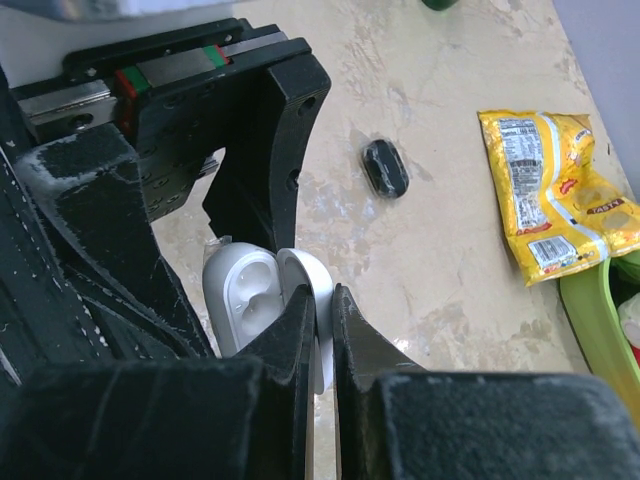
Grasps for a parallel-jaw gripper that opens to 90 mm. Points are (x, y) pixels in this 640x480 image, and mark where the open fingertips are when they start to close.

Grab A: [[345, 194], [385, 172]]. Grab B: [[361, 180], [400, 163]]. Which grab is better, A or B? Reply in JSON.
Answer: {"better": "B", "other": "finger_hits_object"}

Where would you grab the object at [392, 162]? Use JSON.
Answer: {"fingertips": [[368, 133], [398, 208]]}

